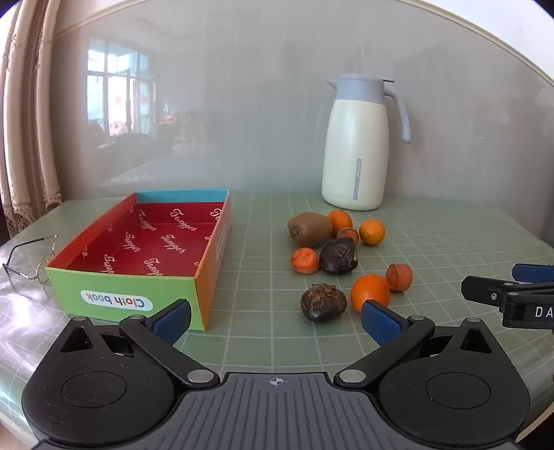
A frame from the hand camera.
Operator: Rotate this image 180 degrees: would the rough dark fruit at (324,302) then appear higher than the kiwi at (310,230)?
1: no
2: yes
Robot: 2
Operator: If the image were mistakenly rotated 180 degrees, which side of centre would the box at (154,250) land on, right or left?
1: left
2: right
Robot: 2
